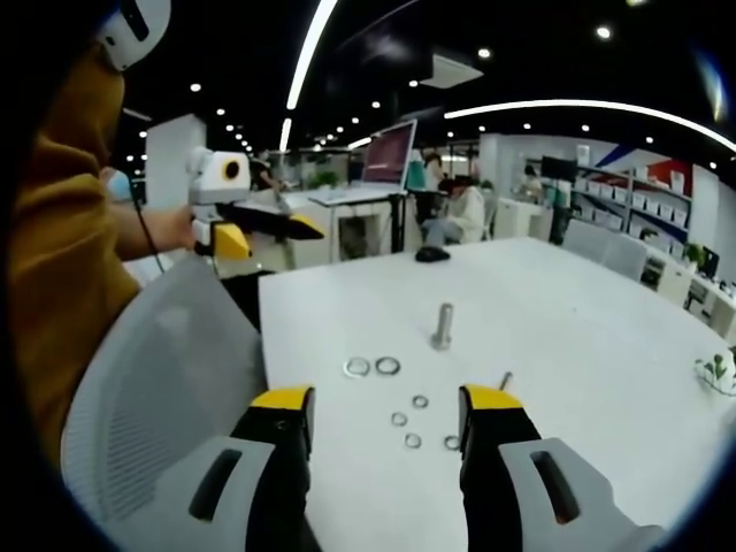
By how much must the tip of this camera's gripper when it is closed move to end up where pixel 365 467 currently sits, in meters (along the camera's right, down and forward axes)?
(-0.016, 0.109, 0.050)

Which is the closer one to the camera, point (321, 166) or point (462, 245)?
point (462, 245)

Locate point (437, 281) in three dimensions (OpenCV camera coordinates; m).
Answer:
(0.136, 0.000, 0.546)

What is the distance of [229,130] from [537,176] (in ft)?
18.366

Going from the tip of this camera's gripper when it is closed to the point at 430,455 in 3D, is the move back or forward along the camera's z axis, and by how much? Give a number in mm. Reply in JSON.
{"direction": "forward", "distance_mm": 60}

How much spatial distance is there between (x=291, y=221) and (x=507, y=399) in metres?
0.273

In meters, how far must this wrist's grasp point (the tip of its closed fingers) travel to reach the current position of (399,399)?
0.149

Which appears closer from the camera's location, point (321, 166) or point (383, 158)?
point (383, 158)

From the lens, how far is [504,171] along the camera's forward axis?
3.699m

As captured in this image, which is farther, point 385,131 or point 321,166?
point 321,166

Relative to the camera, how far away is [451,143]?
13.703 ft

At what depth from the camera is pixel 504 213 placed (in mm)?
2662

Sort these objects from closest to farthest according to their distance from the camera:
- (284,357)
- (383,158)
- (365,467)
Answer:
(365,467), (284,357), (383,158)

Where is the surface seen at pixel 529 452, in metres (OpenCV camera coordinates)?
(0.047, 0.054, 0.051)

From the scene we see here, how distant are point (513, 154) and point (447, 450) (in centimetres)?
473.3

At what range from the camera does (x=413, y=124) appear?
65.6cm

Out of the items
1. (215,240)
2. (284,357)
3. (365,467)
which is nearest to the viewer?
(365,467)

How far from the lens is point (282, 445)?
0.061 m

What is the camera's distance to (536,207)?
263.6 cm

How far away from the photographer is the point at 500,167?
12.226 ft

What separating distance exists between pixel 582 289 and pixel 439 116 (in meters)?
1.953

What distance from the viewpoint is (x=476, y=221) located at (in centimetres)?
193.2

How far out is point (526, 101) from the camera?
7.672ft

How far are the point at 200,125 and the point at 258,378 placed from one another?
15.392 ft

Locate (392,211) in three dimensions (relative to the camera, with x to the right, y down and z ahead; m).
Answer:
(0.058, -0.272, 0.921)

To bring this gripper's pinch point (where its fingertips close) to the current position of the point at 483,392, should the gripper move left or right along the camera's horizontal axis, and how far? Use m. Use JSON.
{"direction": "right", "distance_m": 0.043}

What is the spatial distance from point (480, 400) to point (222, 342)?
0.296 meters
